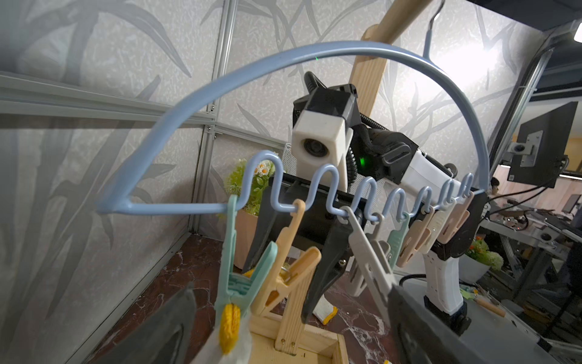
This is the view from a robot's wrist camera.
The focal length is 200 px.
the point at [385, 344] camera range ... 0.52 meters
the point at [256, 350] camera range ... 0.41 meters
the point at [80, 348] camera range ... 0.35 meters
the point at [201, 146] camera range ... 0.70 meters
the point at [51, 16] camera range ... 0.22 meters
the point at [376, 168] camera range ... 0.26 meters
